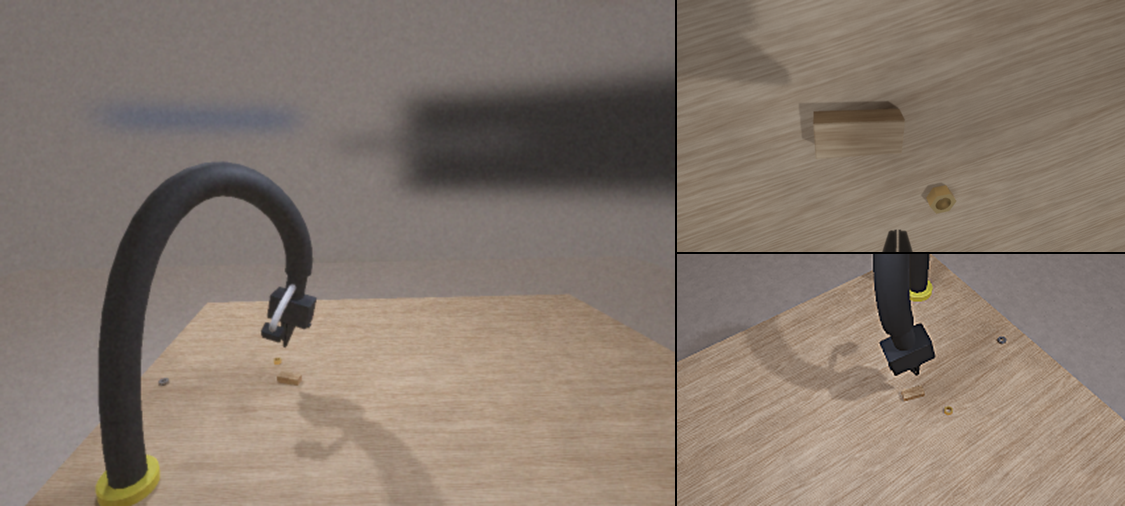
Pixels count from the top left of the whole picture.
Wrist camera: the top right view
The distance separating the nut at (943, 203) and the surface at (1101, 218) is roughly 7.9 inches.
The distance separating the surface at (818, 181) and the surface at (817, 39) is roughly 3.9 inches.
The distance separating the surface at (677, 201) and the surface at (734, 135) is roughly 2.5 inches.
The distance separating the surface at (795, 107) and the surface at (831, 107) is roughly 0.8 inches.
